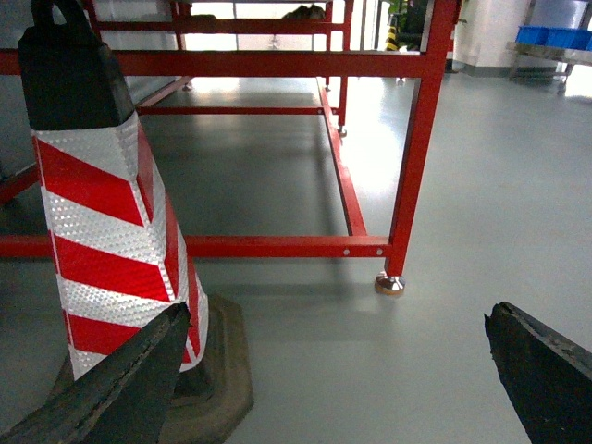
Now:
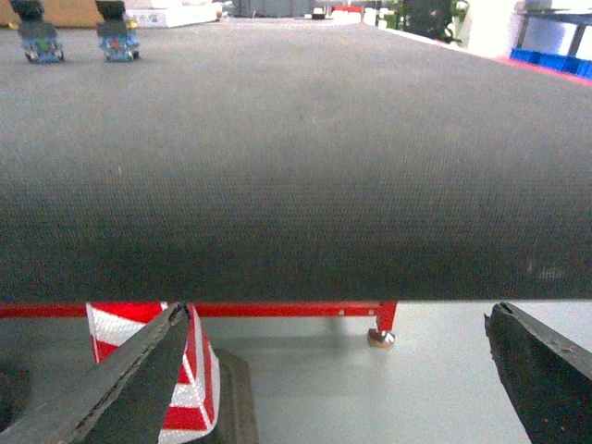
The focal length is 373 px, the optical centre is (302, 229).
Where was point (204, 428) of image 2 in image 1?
[189, 362]
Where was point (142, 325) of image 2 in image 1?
[111, 217]
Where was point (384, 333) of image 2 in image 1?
[393, 279]
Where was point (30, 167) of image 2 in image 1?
out of view
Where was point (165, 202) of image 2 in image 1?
out of view
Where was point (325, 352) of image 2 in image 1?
[327, 299]
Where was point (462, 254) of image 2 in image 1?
out of view
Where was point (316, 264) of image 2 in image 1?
out of view
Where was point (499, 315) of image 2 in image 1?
on the gripper
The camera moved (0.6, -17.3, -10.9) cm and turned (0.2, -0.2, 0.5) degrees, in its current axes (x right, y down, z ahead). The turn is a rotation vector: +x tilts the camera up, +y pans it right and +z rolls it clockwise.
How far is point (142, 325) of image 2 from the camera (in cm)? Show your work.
Match in image 1: (111, 217)
Lens distortion: small
With the camera's turn undone = (111, 217) rotated by (-0.2, 0.2, -0.5) degrees = (113, 220)
Shift in y = 220 − 325 = -105 px
Pixels from centre = 220 − 229 = -9 px
Depth = (focal length × move down − pixels from centre × move ahead) ÷ shift = (373 × (-17.3) − (-9) × (-10.9)) ÷ (-105) = (-6452.9 − 98.1) ÷ (-105) = -6551 ÷ (-105) = 62.4 cm
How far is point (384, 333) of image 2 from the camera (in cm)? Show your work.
Match in image 1: (393, 279)
Lens distortion: small
With the camera's turn undone = (393, 279) rotated by (-0.2, 0.2, -0.5) degrees = (395, 280)
Shift in y = 280 − 333 = -53 px
Pixels from centre = 280 − 229 = 51 px
Depth = (focal length × move down − pixels from centre × move ahead) ÷ shift = (373 × (-17.3) − 51 × (-10.9)) ÷ (-53) = (-6452.9 − (-555.9)) ÷ (-53) = -5897 ÷ (-53) = 111.3 cm
